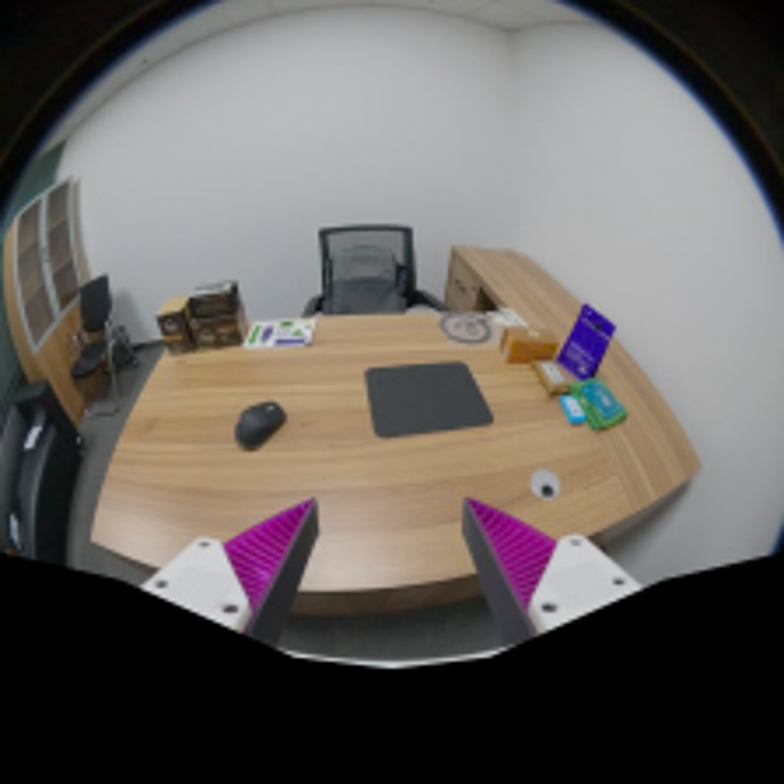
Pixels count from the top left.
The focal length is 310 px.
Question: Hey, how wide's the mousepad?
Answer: 24.8 centimeters

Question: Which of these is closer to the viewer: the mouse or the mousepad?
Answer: the mouse

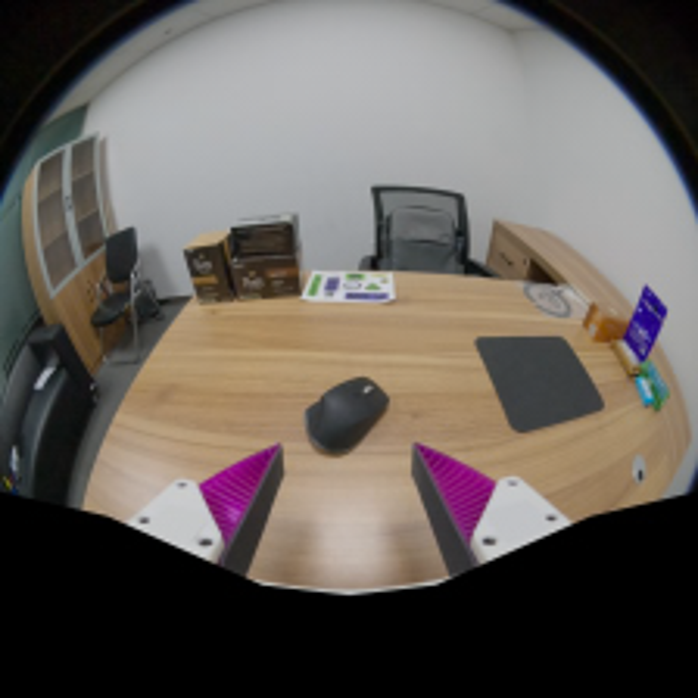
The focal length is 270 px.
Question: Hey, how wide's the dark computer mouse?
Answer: 6.3 centimeters

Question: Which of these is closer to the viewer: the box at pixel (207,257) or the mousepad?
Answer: the mousepad

